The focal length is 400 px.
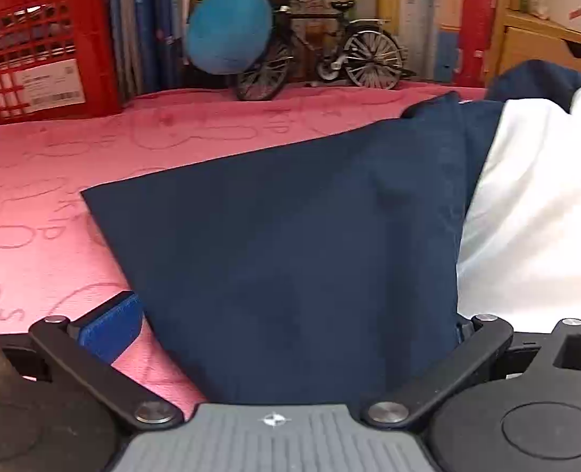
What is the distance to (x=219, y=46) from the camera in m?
0.28

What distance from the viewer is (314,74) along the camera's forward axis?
337mm

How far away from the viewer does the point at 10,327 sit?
148 mm

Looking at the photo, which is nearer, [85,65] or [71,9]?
[71,9]

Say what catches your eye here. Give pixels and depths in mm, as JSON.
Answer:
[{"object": "blue plush ball", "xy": [229, 29], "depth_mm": 269}, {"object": "model bicycle", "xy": [328, 53], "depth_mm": 331}]

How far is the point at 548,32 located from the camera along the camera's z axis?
0.32 metres

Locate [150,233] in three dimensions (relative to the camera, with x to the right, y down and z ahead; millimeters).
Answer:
(-64, -1, 175)

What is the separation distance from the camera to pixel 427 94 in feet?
1.11

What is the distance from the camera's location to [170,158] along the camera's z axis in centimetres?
24.9

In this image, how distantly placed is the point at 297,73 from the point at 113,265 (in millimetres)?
242

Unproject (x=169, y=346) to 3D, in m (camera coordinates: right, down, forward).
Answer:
(-0.044, 0.041, 0.138)

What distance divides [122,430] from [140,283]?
10.6 centimetres

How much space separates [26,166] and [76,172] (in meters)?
0.05

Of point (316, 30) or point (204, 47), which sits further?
point (316, 30)

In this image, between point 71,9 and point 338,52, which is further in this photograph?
point 338,52

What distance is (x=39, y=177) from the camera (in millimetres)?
233

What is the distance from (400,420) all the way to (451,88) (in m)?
0.37

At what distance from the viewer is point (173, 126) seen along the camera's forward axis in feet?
0.92
